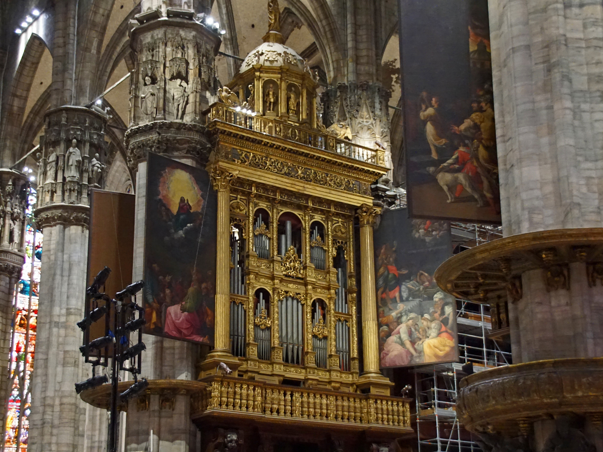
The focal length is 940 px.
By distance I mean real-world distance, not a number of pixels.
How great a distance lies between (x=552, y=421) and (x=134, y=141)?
11062 mm

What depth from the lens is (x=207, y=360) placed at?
16.4 meters

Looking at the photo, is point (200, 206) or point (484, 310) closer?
point (200, 206)

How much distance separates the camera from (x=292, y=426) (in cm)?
1675

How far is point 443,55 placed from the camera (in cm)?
1121

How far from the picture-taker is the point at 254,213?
18.4 m

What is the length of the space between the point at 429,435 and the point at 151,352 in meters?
6.93

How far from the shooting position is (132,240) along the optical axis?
18177 millimetres

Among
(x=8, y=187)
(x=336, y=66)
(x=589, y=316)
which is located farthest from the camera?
(x=8, y=187)

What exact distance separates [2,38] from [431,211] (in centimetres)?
1955

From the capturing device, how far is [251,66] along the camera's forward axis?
19.7 meters

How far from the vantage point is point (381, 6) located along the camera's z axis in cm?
2264

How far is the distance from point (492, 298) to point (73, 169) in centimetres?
1388

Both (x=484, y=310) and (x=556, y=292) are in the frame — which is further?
(x=484, y=310)

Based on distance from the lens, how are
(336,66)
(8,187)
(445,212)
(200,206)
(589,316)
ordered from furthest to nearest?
(8,187) > (336,66) > (200,206) > (445,212) > (589,316)

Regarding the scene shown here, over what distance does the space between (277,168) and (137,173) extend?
2.87 m

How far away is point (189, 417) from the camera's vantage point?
52.8 ft

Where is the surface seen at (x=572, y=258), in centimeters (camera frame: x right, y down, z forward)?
(263, 32, 910)

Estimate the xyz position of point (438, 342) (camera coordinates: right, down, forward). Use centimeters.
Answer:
(269, 229, 1842)

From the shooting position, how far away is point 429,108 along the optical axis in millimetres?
11076

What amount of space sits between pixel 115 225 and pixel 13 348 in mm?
13053

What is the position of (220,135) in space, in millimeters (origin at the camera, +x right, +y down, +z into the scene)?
(-1560, -1728, 17924)

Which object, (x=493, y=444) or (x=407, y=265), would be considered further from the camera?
(x=407, y=265)
